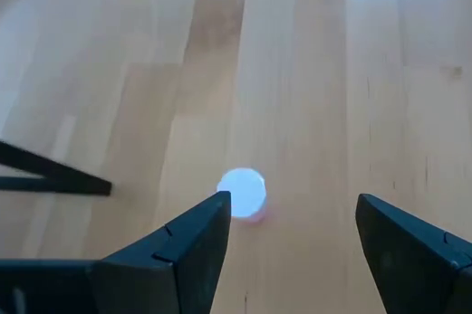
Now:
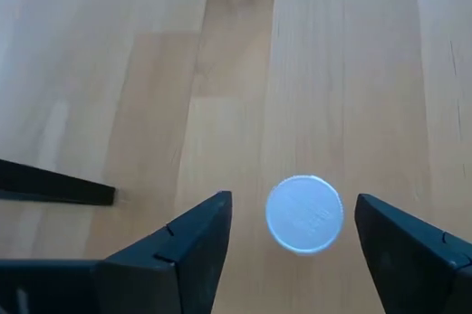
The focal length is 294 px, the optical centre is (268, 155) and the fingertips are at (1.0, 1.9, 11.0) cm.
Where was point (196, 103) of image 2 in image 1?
[177, 120]
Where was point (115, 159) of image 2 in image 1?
[112, 161]
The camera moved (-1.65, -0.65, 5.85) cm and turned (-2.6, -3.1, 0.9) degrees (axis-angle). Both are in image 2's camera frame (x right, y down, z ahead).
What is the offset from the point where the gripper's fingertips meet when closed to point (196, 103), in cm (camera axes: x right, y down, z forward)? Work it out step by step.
Match in image 1: (177, 120)
Lens distortion: small
Corrected for the turn = (177, 120) rotated by (2.6, 3.1, -0.9) degrees = (193, 108)
Shift in y = 108 - 103 = 5 px, too small to triangulate
Depth ~ 18.5 cm
Right of the camera = (x - centre x) * depth / focal length = (196 - 268) * 18.5 / 294 = -4.5 cm
Down from the camera = (y - centre y) * depth / focal length = (103 - 155) * 18.5 / 294 = -3.3 cm
Offset = (right, down, depth) - fingertips = (-4.5, -3.3, 18.5) - (1.0, 1.9, 11.0) = (-5.5, -5.2, 7.5) cm
Would closing now pinch that exact spot? no
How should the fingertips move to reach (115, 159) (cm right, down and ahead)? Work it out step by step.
Match in image 1: (112, 161)
Lens distortion: small
Corrected for the turn = (112, 161) rotated by (2.6, 3.1, -0.9) degrees = (132, 150)
Shift in x = 132 - 115 = 17 px
Pixels from centre = 132 - 268 = -136 px
Depth = (focal length * move right - pixels from centre * move ahead) / shift = (294 * (-1.65) - (-136) * 5.85) / 17 = (-485.1 - (-795.6)) / 17 = 310.5 / 17 = 18.3 cm
Right of the camera = (x - centre x) * depth / focal length = (115 - 268) * 18.3 / 294 = -9.5 cm
Down from the camera = (y - centre y) * depth / focal length = (159 - 155) * 18.3 / 294 = 0.2 cm
Offset = (right, down, depth) - fingertips = (-9.5, 0.2, 18.3) - (1.0, 1.9, 11.0) = (-10.5, -1.7, 7.3) cm
Would closing now pinch that exact spot? no
